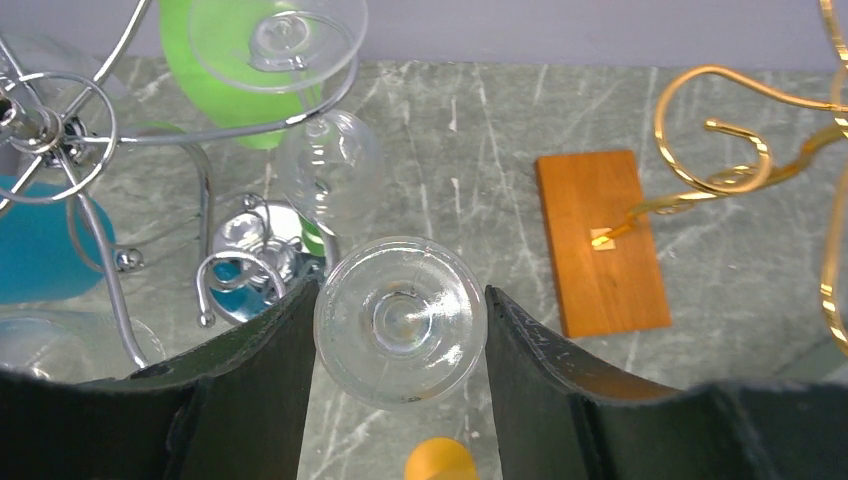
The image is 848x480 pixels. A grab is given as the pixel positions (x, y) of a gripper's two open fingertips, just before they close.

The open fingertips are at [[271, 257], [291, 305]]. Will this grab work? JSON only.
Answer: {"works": false, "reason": "slips"}

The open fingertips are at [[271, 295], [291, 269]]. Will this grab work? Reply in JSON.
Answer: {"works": true}

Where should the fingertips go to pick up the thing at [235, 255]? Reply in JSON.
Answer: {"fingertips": [[251, 276], [280, 226]]}

